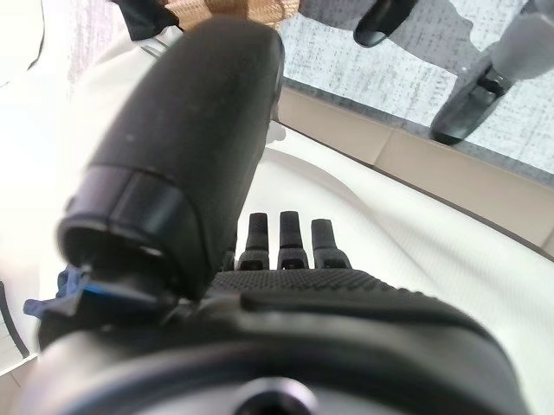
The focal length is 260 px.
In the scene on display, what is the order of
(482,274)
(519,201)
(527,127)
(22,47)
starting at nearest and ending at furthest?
(482,274)
(519,201)
(527,127)
(22,47)

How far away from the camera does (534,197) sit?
364 mm

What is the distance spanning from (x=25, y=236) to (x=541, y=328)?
265.4cm

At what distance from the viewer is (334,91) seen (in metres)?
0.73

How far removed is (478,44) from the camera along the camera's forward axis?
1.854 ft

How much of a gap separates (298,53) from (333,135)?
0.44 meters

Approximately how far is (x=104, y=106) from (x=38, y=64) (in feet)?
5.00

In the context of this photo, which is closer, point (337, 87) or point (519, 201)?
point (519, 201)

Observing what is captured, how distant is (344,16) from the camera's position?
68.0 centimetres

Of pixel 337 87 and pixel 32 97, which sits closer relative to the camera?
pixel 337 87

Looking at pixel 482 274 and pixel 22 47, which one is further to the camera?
pixel 22 47

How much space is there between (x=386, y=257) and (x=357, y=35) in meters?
0.63

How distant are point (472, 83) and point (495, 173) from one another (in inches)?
11.65

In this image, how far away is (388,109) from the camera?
672mm

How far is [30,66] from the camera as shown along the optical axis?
58.46 inches

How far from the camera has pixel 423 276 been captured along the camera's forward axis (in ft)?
0.87

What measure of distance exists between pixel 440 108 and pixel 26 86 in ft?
6.79

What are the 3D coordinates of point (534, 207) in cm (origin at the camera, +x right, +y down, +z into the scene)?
(38.9, 0.5, 36.1)

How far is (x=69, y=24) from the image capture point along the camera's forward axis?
125.3 centimetres

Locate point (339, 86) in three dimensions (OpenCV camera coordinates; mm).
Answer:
(229, -320, 719)

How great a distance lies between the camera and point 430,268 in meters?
0.26

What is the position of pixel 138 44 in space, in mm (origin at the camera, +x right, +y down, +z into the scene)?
(-208, -284, 470)

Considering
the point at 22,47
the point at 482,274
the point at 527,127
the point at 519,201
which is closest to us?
the point at 482,274
